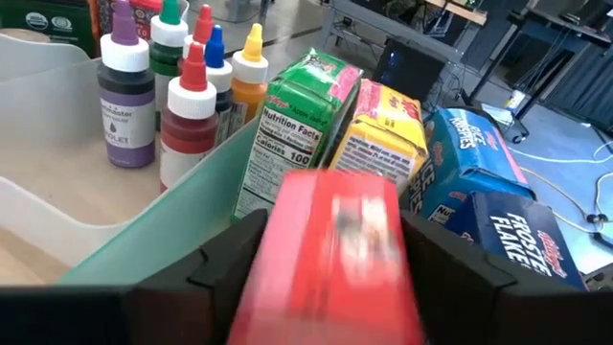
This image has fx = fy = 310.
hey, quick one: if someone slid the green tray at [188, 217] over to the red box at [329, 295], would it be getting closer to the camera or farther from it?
closer

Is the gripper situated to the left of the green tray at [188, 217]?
Nope.

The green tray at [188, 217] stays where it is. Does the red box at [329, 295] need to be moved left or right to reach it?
left

